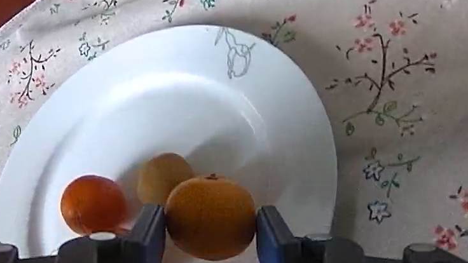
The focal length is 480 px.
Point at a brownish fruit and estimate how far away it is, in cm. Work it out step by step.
Pixel: (212, 215)
Edge pixels: (210, 175), (210, 260)
Size in the image = 260 - 175 = 85 px
Actual size ≈ 2.7 cm
Depth = focal length * actual size / size in the image = 480 * 2.7 / 85 = 15.2 cm
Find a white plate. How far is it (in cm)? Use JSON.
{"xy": [219, 98], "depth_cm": 25.2}
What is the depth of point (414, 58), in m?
0.221
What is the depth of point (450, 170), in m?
0.183
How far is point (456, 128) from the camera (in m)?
0.190
